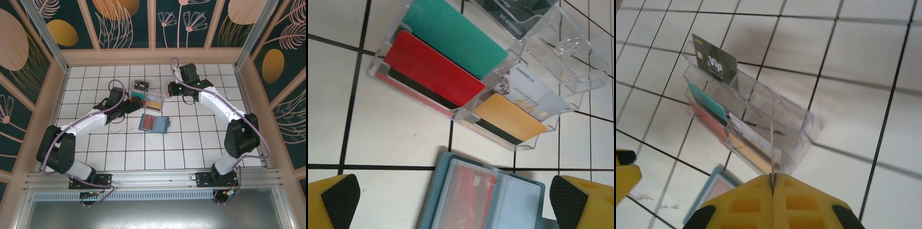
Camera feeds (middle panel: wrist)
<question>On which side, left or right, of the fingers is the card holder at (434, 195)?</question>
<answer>To reach the card holder at (434, 195), the hand has to go left.</answer>
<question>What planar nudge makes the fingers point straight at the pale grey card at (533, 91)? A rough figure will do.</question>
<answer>Aiming the tool tip at the pale grey card at (533, 91) without moving forward requires 0.08 meters right and 0.00 meters up.</answer>
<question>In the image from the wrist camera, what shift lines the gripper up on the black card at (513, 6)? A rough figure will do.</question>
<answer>You point straight at the black card at (513, 6) after moving 0.05 meters right and 0.08 meters up.</answer>
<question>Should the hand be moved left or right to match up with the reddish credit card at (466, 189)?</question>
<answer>The side of the gripper that the reddish credit card at (466, 189) is on is the right.</answer>
